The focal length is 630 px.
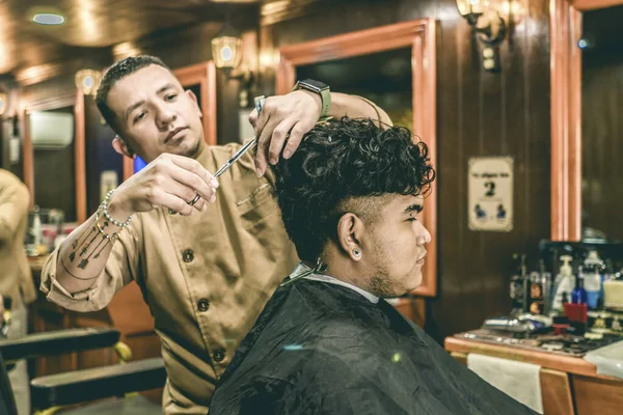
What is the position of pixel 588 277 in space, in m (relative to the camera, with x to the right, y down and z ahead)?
(1.23, 0.31, 2.79)

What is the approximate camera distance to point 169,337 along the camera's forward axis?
1847 mm

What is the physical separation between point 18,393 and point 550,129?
10.7 feet

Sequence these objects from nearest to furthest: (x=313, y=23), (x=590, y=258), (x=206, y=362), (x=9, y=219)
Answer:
(x=206, y=362) → (x=590, y=258) → (x=9, y=219) → (x=313, y=23)

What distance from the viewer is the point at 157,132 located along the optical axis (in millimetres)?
1765

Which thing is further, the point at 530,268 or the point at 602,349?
the point at 530,268

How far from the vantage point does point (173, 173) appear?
1.21m

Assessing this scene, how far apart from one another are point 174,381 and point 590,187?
262cm

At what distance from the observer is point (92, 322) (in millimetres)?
4309

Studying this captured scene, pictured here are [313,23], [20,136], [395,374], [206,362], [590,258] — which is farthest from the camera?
[20,136]

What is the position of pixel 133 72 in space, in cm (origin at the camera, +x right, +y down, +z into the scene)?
(-51, -39, 178)

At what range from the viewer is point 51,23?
538 cm

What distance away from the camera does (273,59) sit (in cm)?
477

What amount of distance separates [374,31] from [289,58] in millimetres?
838

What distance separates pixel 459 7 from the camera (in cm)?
342

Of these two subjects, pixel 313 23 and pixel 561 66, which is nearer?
pixel 561 66

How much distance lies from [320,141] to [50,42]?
552cm

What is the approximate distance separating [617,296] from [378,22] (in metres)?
2.25

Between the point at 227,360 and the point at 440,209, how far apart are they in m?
2.27

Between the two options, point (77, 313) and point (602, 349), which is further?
point (77, 313)

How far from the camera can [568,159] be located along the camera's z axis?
10.4 feet

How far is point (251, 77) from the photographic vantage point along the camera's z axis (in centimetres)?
494

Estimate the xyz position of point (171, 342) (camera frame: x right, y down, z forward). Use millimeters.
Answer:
(-410, 398, 1834)
